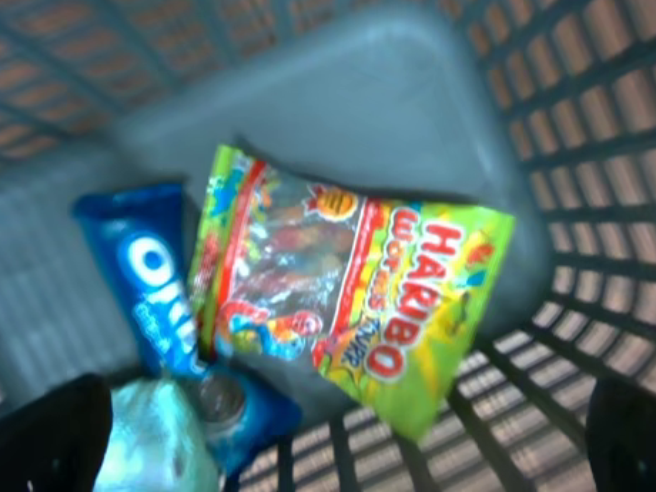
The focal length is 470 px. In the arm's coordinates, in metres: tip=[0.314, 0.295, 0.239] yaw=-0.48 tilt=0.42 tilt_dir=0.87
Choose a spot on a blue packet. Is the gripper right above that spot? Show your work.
Blue packet: at (130, 220)
Spot straight below the gripper: (310, 278)
Error right in the image ≈ -0.105 m
Error up in the image ≈ 0.035 m
Image right, in the arm's axes = (cos(yaw), sin(yaw)) = (cos(-0.48), sin(-0.48)) = (0.887, -0.462)
Image up, in the arm's axes = (-sin(yaw), cos(yaw)) = (0.462, 0.887)
Move = error right × image right + error up × image up = -0.105 × (0.887, -0.462) + 0.035 × (0.462, 0.887) = (-0.077, 0.080) m
Target = tip + move = (0.314, 0.295) + (-0.077, 0.080) = (0.237, 0.375) m
Distance to move = √((-0.077)² + 0.080²) = 0.111 m
Lined up (within 0.02 m)? 0.111 ≥ 0.02, so no
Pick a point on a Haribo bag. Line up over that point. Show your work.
Haribo bag: at (342, 278)
Spot straight below the gripper: (310, 278)
Error right in the image ≈ 0.019 m
Error up in the image ≈ 0.000 m
Image right, in the arm's axes = (cos(yaw), sin(yaw)) = (cos(-0.48), sin(-0.48)) = (0.887, -0.462)
Image up, in the arm's axes = (-sin(yaw), cos(yaw)) = (0.462, 0.887)
Move = error right × image right + error up × image up = 0.019 × (0.887, -0.462) + 0.000 × (0.462, 0.887) = (0.017, -0.009) m
Target = tip + move = (0.314, 0.295) + (0.017, -0.009) = (0.331, 0.286) m
Distance to move = √(0.017² + (-0.009)²) = 0.019 m
Already lined up (within 0.02 m)? 0.019 < 0.02, so yes
